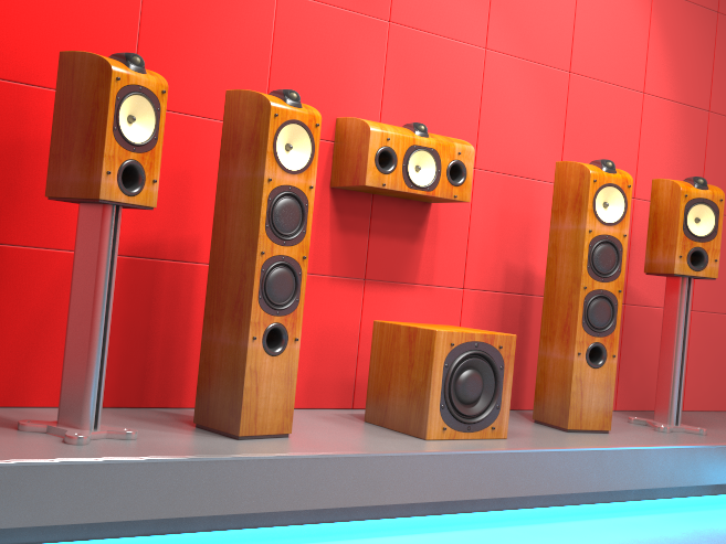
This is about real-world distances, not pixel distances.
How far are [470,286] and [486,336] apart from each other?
777mm

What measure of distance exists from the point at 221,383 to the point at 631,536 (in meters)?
1.43

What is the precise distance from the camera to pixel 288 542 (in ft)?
8.98

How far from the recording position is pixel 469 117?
4025mm

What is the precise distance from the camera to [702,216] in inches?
160

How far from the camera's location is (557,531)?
10.5 ft

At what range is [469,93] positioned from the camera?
13.2 ft

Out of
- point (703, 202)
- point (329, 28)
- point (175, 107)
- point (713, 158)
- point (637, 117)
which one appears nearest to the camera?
point (175, 107)

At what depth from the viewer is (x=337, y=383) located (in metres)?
3.71

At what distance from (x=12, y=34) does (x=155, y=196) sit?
0.76m

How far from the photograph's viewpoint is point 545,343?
12.7 ft

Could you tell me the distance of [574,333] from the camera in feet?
12.2

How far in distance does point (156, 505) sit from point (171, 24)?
163 cm

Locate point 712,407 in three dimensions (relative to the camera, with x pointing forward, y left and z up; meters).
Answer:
(5.04, -1.77, -0.69)

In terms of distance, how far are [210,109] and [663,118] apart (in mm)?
2402

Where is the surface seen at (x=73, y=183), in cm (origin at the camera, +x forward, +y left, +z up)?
(261, 78, 24)

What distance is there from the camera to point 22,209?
3003 mm

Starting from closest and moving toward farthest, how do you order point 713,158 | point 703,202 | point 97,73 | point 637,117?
point 97,73, point 703,202, point 637,117, point 713,158

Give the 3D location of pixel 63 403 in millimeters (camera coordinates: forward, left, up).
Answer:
(2681, 824, -362)

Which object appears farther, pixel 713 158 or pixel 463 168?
pixel 713 158

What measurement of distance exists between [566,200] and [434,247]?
547 millimetres

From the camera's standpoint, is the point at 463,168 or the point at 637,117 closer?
the point at 463,168

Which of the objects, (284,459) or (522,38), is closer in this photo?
(284,459)
